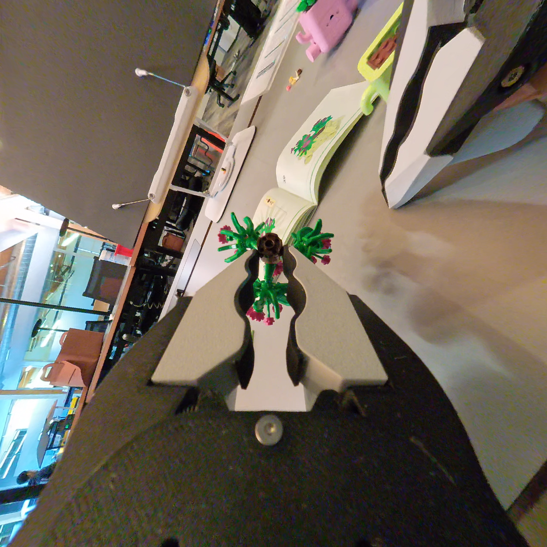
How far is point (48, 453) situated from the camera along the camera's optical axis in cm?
276.3

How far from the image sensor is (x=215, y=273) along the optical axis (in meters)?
0.453

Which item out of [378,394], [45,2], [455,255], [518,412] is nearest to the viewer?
[378,394]

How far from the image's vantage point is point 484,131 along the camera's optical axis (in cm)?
11.4

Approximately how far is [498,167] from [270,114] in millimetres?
424

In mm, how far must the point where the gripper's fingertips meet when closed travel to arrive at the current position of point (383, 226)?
91

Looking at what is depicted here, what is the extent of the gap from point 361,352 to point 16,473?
730.3cm

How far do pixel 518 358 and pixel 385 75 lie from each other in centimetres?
19.4

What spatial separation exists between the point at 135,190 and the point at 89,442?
1.668 feet

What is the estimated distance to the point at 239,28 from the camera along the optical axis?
4.572 metres

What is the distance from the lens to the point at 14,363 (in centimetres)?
493.0

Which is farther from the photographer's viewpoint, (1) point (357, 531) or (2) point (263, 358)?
(2) point (263, 358)

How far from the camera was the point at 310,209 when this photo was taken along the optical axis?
247 millimetres

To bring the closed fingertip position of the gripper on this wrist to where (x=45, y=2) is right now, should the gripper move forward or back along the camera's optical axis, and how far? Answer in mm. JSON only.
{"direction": "forward", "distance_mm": 198}

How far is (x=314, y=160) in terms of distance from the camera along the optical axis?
0.238 m

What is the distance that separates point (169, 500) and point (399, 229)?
0.595 feet

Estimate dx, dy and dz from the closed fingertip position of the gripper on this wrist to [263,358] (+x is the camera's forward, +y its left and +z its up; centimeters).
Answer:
(10.2, 1.2, -10.8)

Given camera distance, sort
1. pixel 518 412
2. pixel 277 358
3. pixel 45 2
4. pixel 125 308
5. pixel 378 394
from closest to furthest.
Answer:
pixel 378 394 < pixel 518 412 < pixel 277 358 < pixel 45 2 < pixel 125 308

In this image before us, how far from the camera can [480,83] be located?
0.257ft

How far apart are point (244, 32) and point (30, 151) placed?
19.428ft

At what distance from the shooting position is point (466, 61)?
8.3 centimetres

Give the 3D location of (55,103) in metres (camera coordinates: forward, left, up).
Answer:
(0.400, 0.381, 0.297)

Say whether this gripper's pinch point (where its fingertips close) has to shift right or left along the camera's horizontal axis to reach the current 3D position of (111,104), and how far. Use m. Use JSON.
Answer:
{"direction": "left", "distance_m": 0.283}

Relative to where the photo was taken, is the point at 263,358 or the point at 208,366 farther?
the point at 263,358

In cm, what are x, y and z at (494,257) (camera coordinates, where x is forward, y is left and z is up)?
(11.9, -11.5, 0.9)

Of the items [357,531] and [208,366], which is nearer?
[357,531]

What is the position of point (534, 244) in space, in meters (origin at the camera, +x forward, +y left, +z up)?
(0.109, -0.124, 0.014)
